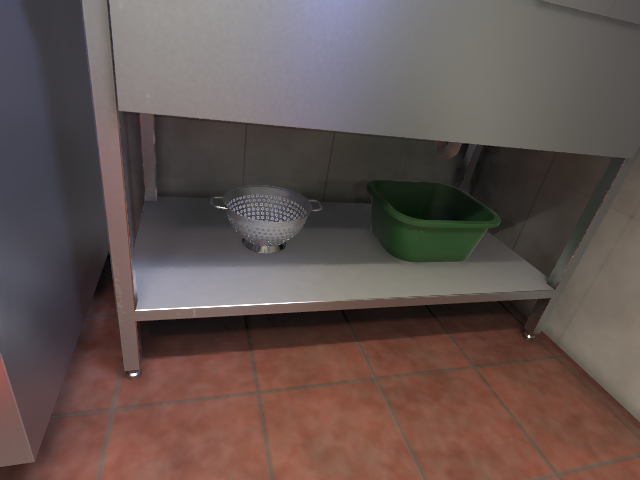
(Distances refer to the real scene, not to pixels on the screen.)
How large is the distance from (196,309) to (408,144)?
38.79 inches

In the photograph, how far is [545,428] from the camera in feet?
3.08

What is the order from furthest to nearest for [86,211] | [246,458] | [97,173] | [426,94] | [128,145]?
[128,145] → [97,173] → [86,211] → [246,458] → [426,94]

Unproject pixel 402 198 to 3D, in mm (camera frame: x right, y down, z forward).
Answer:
(280, -141, 1327)

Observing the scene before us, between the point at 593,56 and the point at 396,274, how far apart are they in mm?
635

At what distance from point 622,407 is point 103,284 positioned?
1.48 metres

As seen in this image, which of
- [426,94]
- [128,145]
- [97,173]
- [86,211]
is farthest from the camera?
[128,145]

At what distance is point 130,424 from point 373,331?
25.96 inches

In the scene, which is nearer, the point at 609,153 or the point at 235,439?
the point at 235,439

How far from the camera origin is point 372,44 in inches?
25.24

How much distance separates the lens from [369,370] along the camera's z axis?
1.01 metres

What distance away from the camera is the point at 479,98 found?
2.434 ft

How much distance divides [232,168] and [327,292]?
1.978ft

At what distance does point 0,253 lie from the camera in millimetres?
496

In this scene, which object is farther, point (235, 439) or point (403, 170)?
point (403, 170)

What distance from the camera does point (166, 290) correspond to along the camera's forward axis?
0.86m

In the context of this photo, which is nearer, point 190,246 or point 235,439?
point 235,439

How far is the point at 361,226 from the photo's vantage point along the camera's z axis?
1304 millimetres

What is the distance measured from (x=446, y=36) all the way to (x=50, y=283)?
2.617ft

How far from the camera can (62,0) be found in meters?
0.73

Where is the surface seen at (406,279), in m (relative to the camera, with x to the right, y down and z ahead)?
(0.233, 0.107, 1.054)

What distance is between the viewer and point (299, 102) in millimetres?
656

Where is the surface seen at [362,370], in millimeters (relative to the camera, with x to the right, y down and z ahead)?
(110, 338, 1012)
